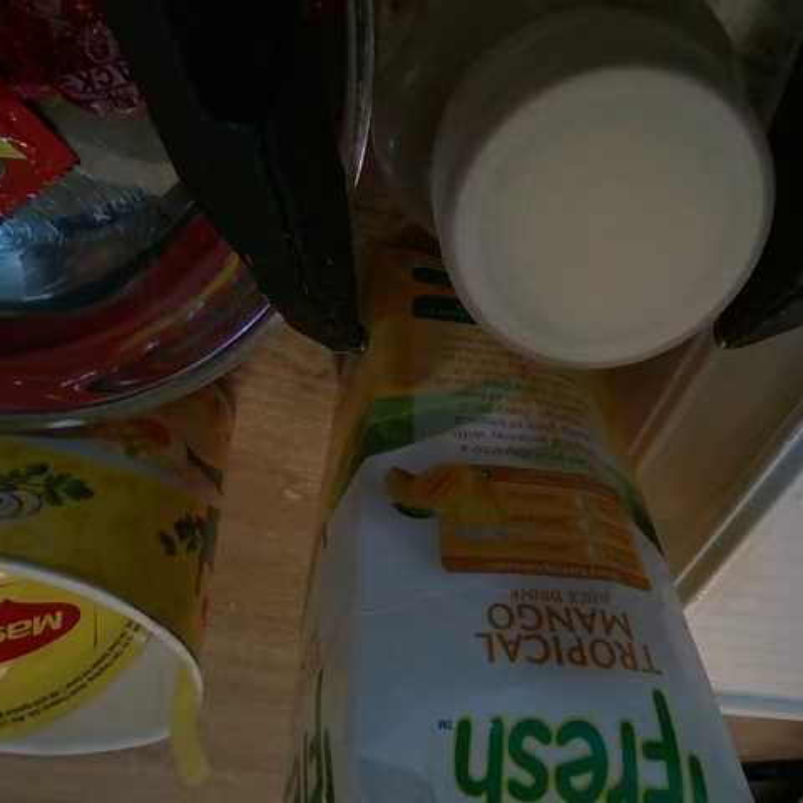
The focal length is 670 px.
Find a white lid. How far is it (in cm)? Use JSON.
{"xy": [603, 184], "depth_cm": 7.2}
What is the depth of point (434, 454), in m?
0.125
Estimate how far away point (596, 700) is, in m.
0.095
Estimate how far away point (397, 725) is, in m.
0.089
